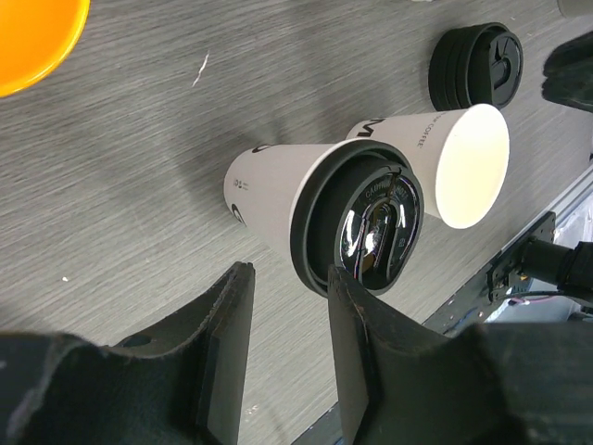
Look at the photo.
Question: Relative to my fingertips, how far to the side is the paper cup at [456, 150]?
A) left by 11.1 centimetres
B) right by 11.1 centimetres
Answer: B) right by 11.1 centimetres

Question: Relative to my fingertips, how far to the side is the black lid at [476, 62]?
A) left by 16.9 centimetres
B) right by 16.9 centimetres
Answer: B) right by 16.9 centimetres

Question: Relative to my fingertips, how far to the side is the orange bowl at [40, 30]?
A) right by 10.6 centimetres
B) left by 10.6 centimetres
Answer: B) left by 10.6 centimetres

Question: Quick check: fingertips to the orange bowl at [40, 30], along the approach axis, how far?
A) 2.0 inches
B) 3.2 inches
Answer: B) 3.2 inches

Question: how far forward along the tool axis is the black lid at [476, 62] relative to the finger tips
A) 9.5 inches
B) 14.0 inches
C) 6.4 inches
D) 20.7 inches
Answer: A) 9.5 inches

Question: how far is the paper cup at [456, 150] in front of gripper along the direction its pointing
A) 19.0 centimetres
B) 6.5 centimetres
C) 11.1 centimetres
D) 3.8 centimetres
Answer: C) 11.1 centimetres

